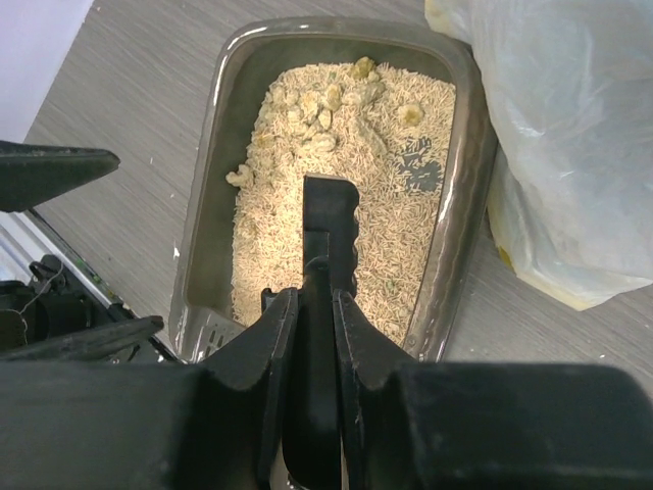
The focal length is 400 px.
Of the point at [378, 74] and the point at [96, 42], which sits deeper in the scene? the point at [96, 42]
Next, the distance between the point at [62, 31] and the point at [96, 42]. Roughly is fine. about 7 cm
Tell me the distance from the viewpoint to the point at [269, 412]. Roughly is fine. about 7 cm
